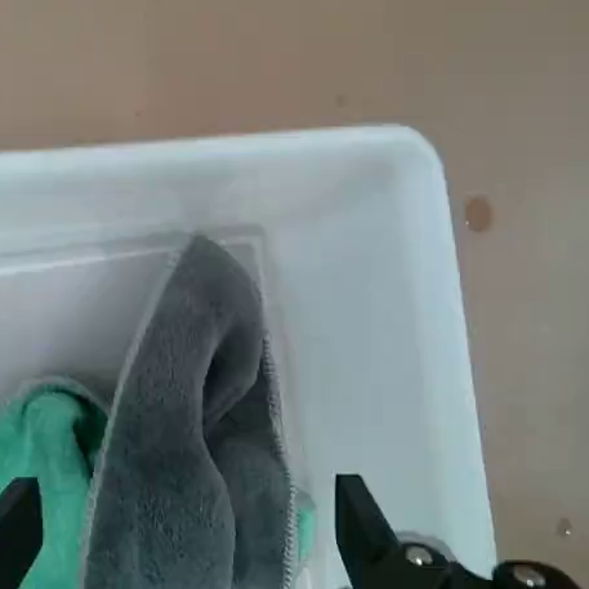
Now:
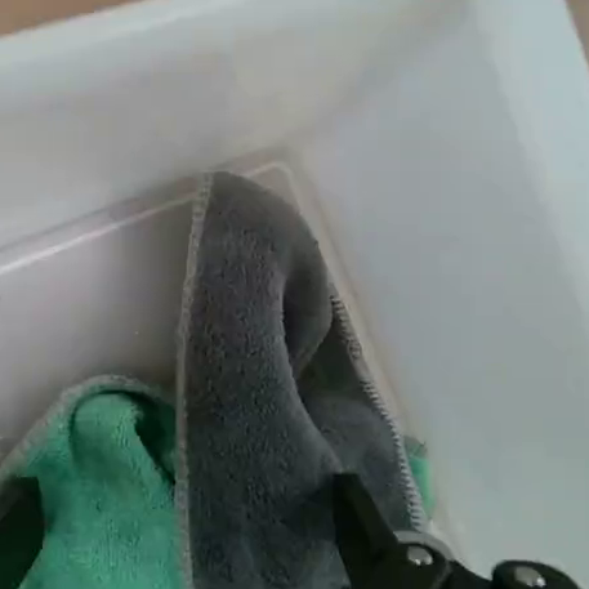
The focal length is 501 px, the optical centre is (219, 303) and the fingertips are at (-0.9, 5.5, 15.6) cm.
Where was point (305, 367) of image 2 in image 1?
[225, 409]
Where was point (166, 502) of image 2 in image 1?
[82, 490]
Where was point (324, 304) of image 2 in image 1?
[252, 365]
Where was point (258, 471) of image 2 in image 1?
[154, 483]
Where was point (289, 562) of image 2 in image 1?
[162, 561]
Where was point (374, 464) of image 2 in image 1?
[265, 507]
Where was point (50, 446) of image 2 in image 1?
[1, 423]
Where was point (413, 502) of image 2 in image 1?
[290, 546]
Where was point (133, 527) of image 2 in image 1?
[50, 504]
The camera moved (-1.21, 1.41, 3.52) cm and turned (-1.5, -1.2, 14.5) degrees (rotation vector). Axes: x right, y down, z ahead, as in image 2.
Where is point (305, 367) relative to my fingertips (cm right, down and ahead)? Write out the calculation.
In image 1: (225, 409)
Lens distortion: small
With the camera's turn undone = (225, 409) rotated by (1.5, 1.2, -14.5) degrees = (260, 389)
Parallax in x = 260 − 305 = -45 px
Pixels from centre = 260 − 219 = 41 px
Depth = (focal length × move right − pixels from centre × move ahead) ÷ parallax = (501 × (-1.21) − 41 × 3.52) ÷ (-45) = (-606.21 − 144.32) ÷ (-45) = -750.53 ÷ (-45) = 16.7 cm
Right of the camera = (x − centre x) × depth ÷ focal length = (305 − 219) × 16.7 ÷ 501 = 2.9 cm
Down from the camera = (y − centre y) × depth ÷ focal length = (367 − 303) × 16.7 ÷ 501 = 2.1 cm
Offset = (right, down, depth) − fingertips = (2.9, 2.1, 16.7) − (-0.9, 5.5, 15.6) = (3.8, -3.4, 1.1) cm
Between the fingers? no
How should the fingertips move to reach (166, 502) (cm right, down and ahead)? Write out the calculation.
In image 1: (82, 490)
Lens distortion: small
With the camera's turn undone = (82, 490) rotated by (1.5, 1.2, -14.5) degrees = (143, 501)
Parallax in x = 143 − 166 = -23 px
Pixels from centre = 143 − 219 = -76 px
Depth = (focal length × move right − pixels from centre × move ahead) ÷ parallax = (501 × (-1.21) − (-76) × 3.52) ÷ (-23) = (-606.21 − (-267.52)) ÷ (-23) = -338.69 ÷ (-23) = 14.7 cm
Right of the camera = (x − centre x) × depth ÷ focal length = (166 − 219) × 14.7 ÷ 501 = -1.6 cm
Down from the camera = (y − centre y) × depth ÷ focal length = (502 − 303) × 14.7 ÷ 501 = 5.8 cm
Offset = (right, down, depth) − fingertips = (-1.6, 5.8, 14.7) − (-0.9, 5.5, 15.6) = (-0.7, 0.3, -0.9) cm
Between the fingers? yes
